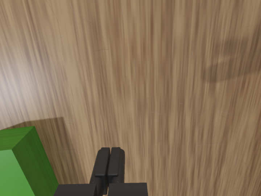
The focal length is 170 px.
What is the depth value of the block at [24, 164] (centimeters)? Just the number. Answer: 17.5
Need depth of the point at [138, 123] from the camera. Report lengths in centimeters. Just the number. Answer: 19.7
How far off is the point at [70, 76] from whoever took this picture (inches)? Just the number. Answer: 6.9
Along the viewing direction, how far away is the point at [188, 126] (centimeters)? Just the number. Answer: 19.8
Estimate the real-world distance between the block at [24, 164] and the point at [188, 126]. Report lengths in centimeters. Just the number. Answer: 18.2
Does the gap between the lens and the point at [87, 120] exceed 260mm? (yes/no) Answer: no
